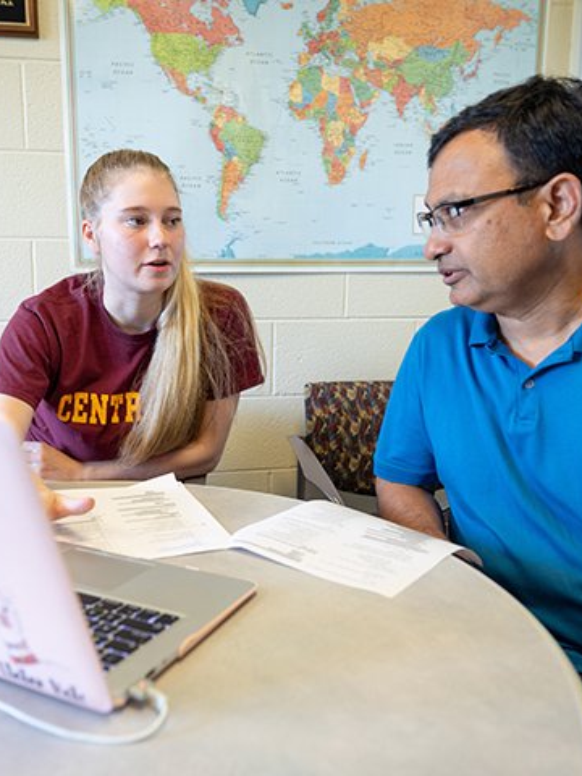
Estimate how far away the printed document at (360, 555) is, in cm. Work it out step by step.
Opposite edges: (230, 540), (460, 549)
Physical size ≈ 30.2 cm
Apparent size = √((460 − 230)² + (549 − 540)²) = 230 px
Focal length ≈ 710 px
Distance from the camera = focal length × physical size ÷ apparent size = 710 × 30.2 ÷ 230 = 93.2 cm
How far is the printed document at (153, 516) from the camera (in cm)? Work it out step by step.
Opposite edges: (56, 534), (210, 512)
Physical size ≈ 22.1 cm
Apparent size = √((210 − 56)² + (534 − 512)²) = 156 px
Distance from the camera = focal length × physical size ÷ apparent size = 710 × 22.1 ÷ 156 = 100.6 cm
